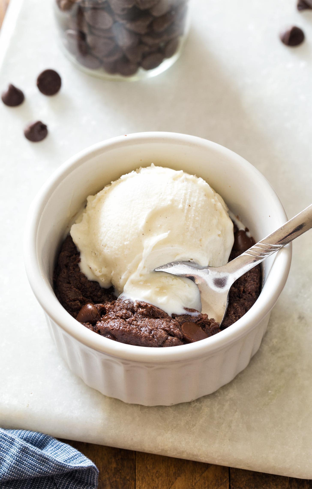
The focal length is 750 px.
What depth does the camera see pixel (234,418) at?
=> 26.9 centimetres
What depth does the camera see the brownie crust at?
=> 25.3 centimetres
What depth does the camera see the scoop of vanilla ice cream at?
=> 26.3 centimetres
What depth does the camera see pixel (274,111) at?
=> 35.0 centimetres
What depth does the camera see pixel (234,235) at?
=> 28.2 centimetres
